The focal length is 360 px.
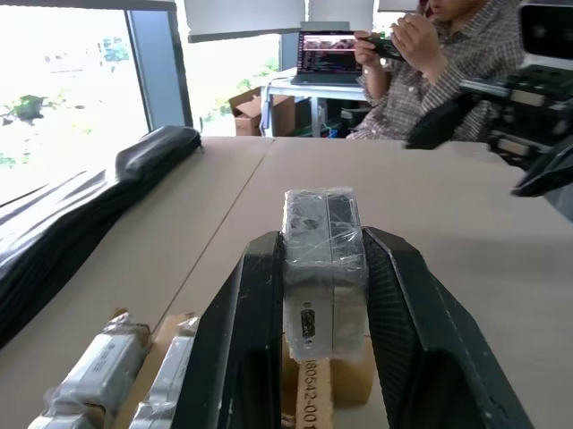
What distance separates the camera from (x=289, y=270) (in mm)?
86

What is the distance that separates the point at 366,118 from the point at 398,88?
0.115 meters

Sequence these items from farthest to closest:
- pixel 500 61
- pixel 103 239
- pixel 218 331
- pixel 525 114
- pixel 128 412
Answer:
pixel 500 61, pixel 103 239, pixel 525 114, pixel 128 412, pixel 218 331

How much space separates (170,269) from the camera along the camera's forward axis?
32.1 cm

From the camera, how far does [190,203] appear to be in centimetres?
43.1

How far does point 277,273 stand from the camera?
0.245 ft

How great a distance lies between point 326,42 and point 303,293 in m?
1.433

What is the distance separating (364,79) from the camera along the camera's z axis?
111.2cm

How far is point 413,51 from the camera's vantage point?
2.439ft

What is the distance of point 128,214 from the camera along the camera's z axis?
40.9cm

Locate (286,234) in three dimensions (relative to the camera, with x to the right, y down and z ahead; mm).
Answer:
(0, 5, 95)

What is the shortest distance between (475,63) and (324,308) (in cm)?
91.6

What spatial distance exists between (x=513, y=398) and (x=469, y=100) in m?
0.239

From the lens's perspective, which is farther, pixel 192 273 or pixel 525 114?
pixel 192 273

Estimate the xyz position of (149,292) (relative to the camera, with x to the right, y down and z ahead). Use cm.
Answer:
(-11.6, 6.4, 29.4)

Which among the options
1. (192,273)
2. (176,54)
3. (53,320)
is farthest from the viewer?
(176,54)

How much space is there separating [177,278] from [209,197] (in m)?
0.155

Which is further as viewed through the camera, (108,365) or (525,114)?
(525,114)

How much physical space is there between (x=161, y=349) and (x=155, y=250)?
166 mm

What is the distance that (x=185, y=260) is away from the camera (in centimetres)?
33.3

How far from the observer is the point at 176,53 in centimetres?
121.3

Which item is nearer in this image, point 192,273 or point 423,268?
point 423,268

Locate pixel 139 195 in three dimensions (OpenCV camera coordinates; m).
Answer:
(-0.179, -0.026, 0.425)
